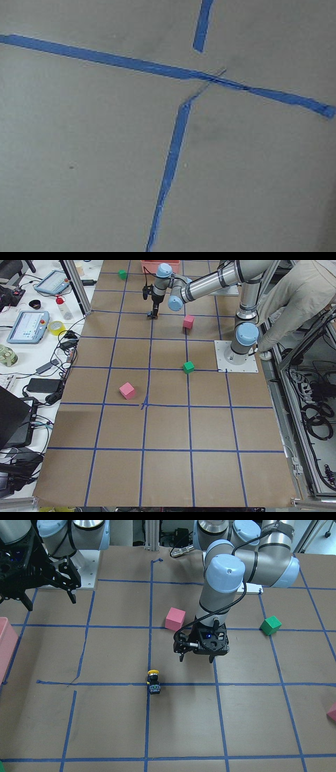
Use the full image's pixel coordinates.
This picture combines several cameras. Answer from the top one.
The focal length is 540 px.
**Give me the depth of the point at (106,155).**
Looks like 0.507 metres.

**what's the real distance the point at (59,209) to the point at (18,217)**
0.041 metres or so.

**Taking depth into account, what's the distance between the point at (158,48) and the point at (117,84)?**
0.051 metres

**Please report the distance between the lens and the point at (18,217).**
That's 0.512 metres.

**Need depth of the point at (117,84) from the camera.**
Its depth is about 0.496 metres.

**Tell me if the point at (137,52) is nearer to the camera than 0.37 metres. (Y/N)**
N.

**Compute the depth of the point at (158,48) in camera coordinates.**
The point at (158,48) sits about 0.493 metres away.

